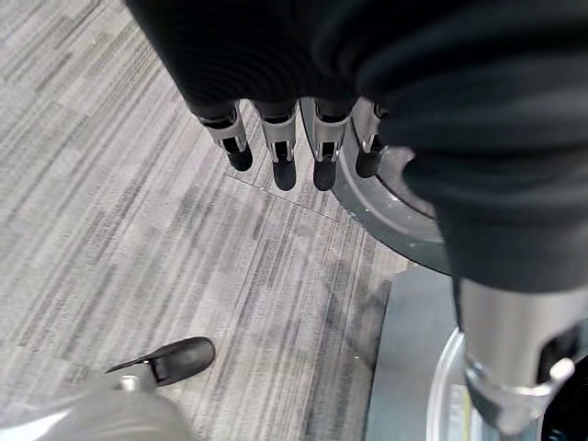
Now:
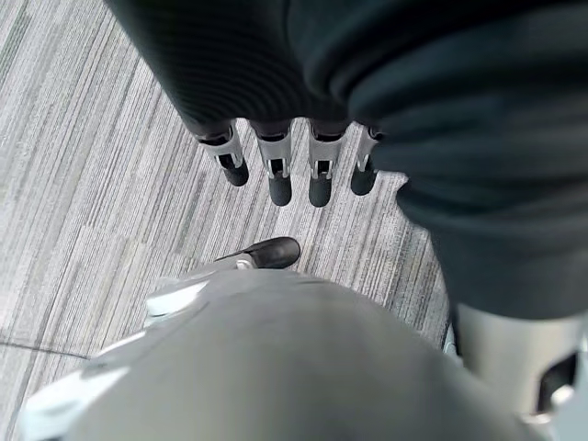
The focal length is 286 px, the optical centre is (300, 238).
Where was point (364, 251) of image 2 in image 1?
[283, 352]
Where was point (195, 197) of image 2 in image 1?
[98, 292]
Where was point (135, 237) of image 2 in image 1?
[12, 338]
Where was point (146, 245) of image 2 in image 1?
[25, 349]
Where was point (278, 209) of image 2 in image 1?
[196, 306]
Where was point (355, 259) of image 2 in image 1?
[274, 361]
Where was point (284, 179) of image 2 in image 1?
moved
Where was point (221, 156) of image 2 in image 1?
moved
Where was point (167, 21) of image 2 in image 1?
on the gripper
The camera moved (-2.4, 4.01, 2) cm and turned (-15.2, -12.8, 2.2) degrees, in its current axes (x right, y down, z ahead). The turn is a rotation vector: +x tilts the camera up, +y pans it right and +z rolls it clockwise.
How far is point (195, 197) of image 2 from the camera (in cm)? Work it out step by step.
In image 1: (98, 292)
Lens distortion: small
With the camera's turn undone = (98, 292) rotated by (15.2, 12.8, -2.2) degrees = (185, 219)
Shift in y = 219 - 197 = 22 px
Pixels from centre = 219 - 238 = -19 px
Depth = (focal length * move down - pixels from centre * move ahead) / shift = (286 * 4.01 - (-19) * 2) / 22 = (1146.86 - (-38)) / 22 = 1184.86 / 22 = 53.9 cm
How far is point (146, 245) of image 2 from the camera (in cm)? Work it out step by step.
In image 1: (25, 349)
Lens distortion: small
With the camera's turn undone = (25, 349) rotated by (15.2, 12.8, -2.2) degrees = (141, 265)
Shift in y = 265 - 245 = 20 px
Pixels from centre = 265 - 238 = 27 px
Depth = (focal length * move down - pixels from centre * move ahead) / shift = (286 * 4.01 - 27 * 2) / 20 = (1146.86 - 54) / 20 = 1092.86 / 20 = 54.6 cm
